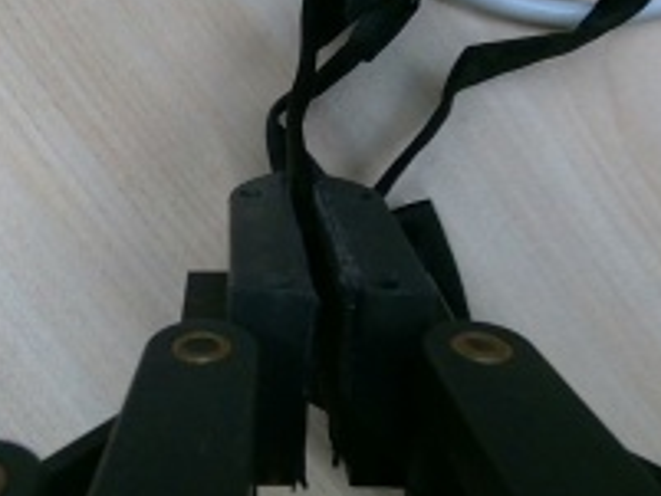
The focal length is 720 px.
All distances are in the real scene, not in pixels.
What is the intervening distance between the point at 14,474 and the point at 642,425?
148 millimetres

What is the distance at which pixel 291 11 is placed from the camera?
150mm

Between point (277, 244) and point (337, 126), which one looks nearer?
point (277, 244)

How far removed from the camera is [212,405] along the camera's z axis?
0.208 feet

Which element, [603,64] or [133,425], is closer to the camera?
[133,425]

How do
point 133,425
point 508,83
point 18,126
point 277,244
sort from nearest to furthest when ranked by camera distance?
point 133,425 < point 277,244 < point 18,126 < point 508,83

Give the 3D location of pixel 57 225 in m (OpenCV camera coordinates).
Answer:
(-0.056, -0.005, 0.141)

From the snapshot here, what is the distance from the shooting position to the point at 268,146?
0.149 metres

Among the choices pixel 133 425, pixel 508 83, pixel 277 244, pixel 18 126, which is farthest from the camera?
pixel 508 83

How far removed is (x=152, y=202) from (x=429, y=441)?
8.9 cm

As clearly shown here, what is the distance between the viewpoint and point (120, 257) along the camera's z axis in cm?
14.4

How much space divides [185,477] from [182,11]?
115 millimetres

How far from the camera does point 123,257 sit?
5.67 inches

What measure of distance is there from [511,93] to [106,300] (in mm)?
98

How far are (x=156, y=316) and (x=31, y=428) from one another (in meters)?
0.034

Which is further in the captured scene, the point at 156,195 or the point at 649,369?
the point at 649,369

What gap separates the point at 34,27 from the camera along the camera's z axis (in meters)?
0.139

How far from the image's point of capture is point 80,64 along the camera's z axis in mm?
141

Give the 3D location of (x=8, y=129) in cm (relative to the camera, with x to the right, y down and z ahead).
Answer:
(-6.6, -2.4, 13.8)

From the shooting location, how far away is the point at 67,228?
14.1 cm

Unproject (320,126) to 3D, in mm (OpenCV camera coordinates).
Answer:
(-2, -26, 152)

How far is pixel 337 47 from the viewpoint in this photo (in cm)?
14.5

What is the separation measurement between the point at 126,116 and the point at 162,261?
3.1cm
